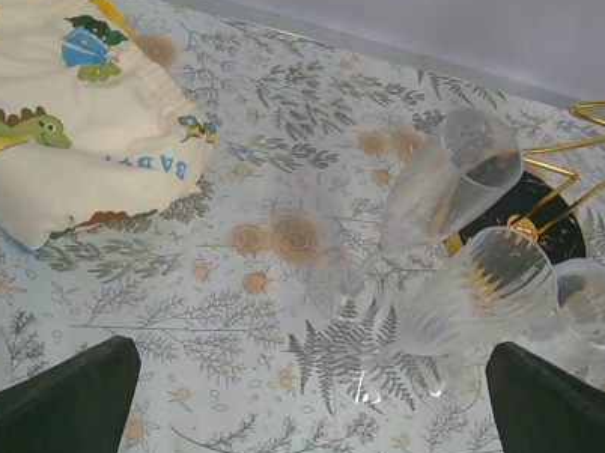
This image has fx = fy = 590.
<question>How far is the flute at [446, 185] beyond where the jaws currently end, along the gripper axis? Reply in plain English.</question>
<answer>For the fingertips to be even with the flute at [446, 185], the arm must advance 0.163 meters.</answer>
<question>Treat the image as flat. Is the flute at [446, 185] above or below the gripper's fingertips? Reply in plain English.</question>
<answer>The flute at [446, 185] appears above the gripper's fingertips in the image.</answer>
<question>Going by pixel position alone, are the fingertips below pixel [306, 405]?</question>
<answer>No.</answer>
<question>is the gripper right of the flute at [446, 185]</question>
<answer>No</answer>
